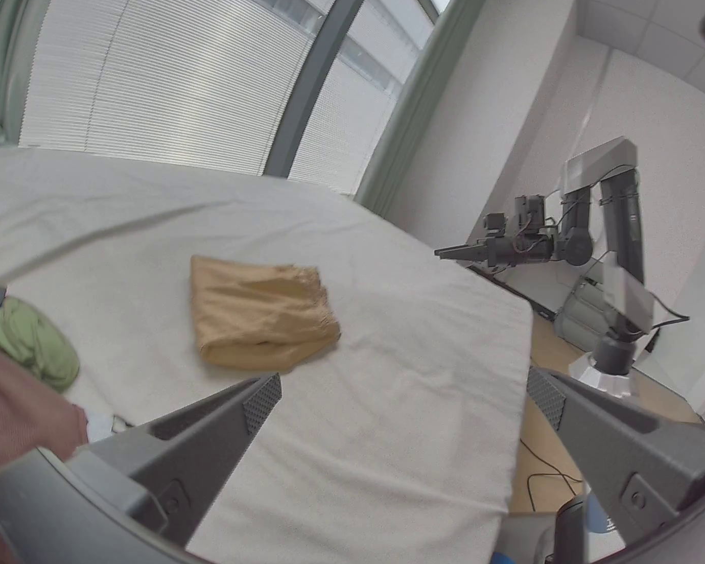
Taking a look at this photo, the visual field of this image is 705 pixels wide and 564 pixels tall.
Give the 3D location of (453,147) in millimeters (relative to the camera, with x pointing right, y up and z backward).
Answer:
(818, 1107, -1900)

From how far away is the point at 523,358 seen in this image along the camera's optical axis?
0.639 metres

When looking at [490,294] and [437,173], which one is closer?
[490,294]

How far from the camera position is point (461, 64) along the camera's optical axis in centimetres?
168.0

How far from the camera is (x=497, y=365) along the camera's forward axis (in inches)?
22.74

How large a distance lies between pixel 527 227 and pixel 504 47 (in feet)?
7.676

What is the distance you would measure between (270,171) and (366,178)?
29.94 inches

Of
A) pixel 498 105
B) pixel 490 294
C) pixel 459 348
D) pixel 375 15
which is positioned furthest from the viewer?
pixel 498 105

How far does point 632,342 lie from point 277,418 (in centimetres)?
59.8

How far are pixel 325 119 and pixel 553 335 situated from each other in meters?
2.537

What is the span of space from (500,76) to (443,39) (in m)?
0.577

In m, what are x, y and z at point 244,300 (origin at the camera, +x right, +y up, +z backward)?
(-0.172, -0.031, -0.419)

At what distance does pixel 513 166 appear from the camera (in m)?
1.892

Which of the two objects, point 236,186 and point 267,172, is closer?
point 236,186

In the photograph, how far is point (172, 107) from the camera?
2.992 ft

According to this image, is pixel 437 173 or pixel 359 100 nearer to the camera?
pixel 359 100

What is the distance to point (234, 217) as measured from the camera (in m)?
0.752

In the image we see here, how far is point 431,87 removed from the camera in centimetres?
171.1

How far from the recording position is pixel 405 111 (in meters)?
1.704

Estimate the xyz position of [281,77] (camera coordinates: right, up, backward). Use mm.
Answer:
(-435, 1089, -1182)

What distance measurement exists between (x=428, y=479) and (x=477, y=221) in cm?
200.7

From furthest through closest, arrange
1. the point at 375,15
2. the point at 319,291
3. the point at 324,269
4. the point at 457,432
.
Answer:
1. the point at 375,15
2. the point at 324,269
3. the point at 319,291
4. the point at 457,432

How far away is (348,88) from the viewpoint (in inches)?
55.47
